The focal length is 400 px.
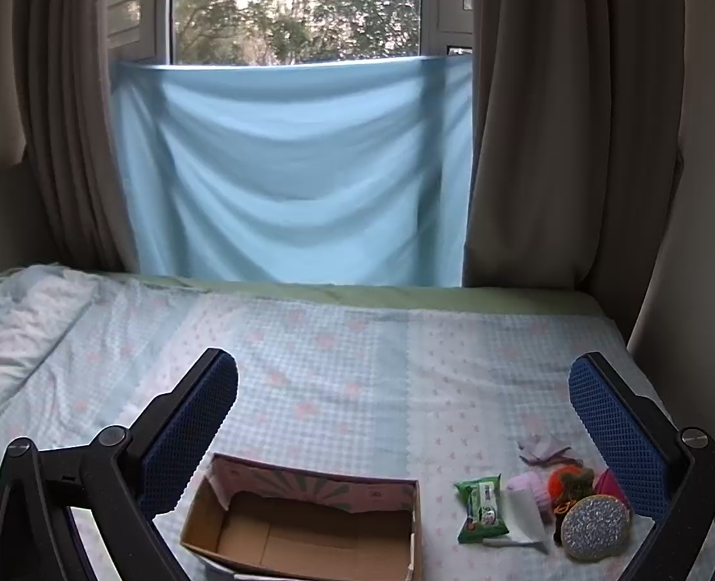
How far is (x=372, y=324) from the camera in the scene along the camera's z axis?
0.97 metres

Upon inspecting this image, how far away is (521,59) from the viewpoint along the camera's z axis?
0.73 metres

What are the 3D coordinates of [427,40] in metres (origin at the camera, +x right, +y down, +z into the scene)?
(0.183, -0.705, 0.948)

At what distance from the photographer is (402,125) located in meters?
1.08

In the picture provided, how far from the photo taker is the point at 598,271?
3.230ft

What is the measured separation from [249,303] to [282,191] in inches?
15.74

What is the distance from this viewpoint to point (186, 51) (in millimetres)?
1059

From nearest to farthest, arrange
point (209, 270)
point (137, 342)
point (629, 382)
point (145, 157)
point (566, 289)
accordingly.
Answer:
point (629, 382)
point (137, 342)
point (566, 289)
point (145, 157)
point (209, 270)

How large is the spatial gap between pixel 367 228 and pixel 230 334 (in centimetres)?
56.3

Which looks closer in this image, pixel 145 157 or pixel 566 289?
pixel 566 289

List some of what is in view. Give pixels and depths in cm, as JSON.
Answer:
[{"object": "bed", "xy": [341, 355], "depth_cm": 88.8}]

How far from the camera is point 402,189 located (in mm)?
1187

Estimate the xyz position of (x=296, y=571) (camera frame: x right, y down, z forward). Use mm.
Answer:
(-105, 423, 480)

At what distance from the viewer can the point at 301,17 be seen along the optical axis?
0.97m

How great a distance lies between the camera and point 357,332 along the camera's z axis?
947mm

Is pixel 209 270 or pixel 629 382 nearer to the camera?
pixel 629 382

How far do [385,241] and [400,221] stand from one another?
0.09 m

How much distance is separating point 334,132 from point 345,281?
511 millimetres
